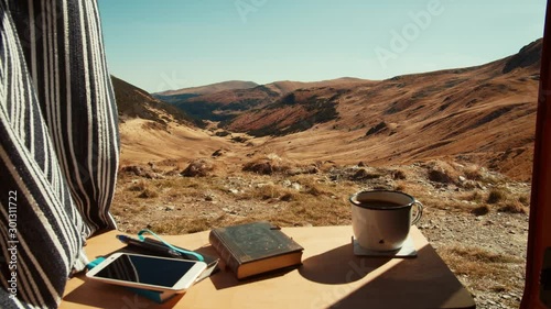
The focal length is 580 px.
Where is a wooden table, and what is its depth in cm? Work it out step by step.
Location: (301, 283)
Opposite edges: (69, 283), (456, 279)
Apparent size = sqrt((456 - 69)^2 + (283 - 279)^2) = 387 px
True size: about 48.0 cm
Distance from the camera = focal length * true size / apparent size = 580 * 48.0 / 387 = 71.9 cm
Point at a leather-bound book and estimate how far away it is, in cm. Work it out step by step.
Location: (255, 249)
Opposite edges: (211, 243), (301, 254)
Apparent size = sqrt((301 - 211)^2 + (254 - 243)^2) = 91 px
True size: about 12.1 cm
Distance from the camera = focal length * true size / apparent size = 580 * 12.1 / 91 = 77.1 cm
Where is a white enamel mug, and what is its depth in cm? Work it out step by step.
Location: (382, 218)
Opposite edges: (352, 225), (422, 210)
Apparent size = sqrt((422 - 352)^2 + (225 - 210)^2) = 72 px
True size: about 9.9 cm
Distance from the camera = focal length * true size / apparent size = 580 * 9.9 / 72 = 79.8 cm
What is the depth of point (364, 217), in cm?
79.3
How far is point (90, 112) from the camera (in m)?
0.811
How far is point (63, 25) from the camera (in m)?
0.777
